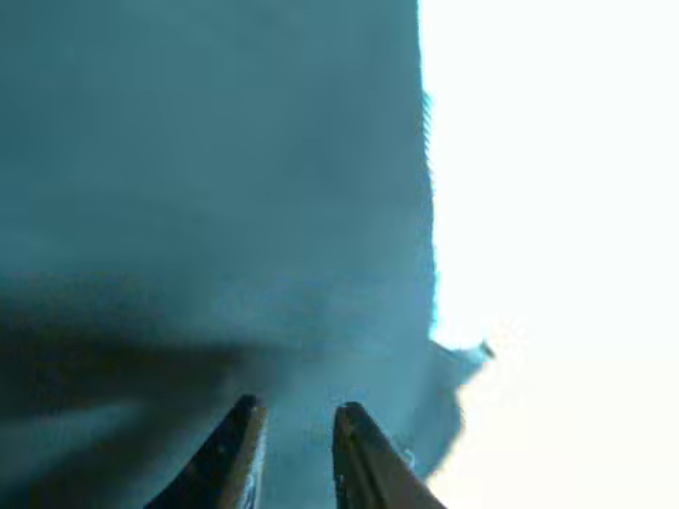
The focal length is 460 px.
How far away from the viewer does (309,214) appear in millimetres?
101

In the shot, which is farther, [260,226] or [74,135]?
[260,226]

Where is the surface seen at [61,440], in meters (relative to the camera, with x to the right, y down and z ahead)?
(-0.049, 0.033, 0.076)

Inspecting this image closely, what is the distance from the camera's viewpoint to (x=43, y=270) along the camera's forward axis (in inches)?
2.66

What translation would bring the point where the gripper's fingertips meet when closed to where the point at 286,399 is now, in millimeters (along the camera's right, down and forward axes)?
(-5, 2, 19)

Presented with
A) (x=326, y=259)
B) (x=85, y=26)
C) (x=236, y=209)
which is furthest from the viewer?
(x=326, y=259)

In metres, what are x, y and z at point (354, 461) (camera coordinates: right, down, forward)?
(0.002, 0.032, 0.072)

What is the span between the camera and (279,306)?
0.103m

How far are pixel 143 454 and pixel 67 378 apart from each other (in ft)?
0.081

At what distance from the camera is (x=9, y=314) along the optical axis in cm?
6.5

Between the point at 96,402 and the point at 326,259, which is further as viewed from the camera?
the point at 326,259

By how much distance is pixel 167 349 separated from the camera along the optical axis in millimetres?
87

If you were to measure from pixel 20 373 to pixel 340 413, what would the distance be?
55mm

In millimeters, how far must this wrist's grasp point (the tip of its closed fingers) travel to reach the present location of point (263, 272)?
31

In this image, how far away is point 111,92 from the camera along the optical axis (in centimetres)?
6.9

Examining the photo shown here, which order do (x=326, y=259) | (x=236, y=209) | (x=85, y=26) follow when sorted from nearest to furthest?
(x=85, y=26) < (x=236, y=209) < (x=326, y=259)

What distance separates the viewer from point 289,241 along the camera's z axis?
9.9cm

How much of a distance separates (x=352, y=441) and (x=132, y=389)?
0.139 ft

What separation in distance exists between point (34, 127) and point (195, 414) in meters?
0.064

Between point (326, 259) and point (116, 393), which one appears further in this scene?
point (326, 259)

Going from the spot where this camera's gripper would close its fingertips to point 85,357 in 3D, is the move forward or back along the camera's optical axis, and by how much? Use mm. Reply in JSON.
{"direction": "back", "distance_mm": 19}

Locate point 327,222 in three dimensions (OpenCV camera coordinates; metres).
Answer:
(-0.003, -0.007, 0.106)

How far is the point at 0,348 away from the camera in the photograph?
0.066 metres

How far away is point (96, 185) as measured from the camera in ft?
0.230

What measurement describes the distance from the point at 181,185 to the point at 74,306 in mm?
27

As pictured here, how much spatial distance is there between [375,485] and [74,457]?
0.055 meters
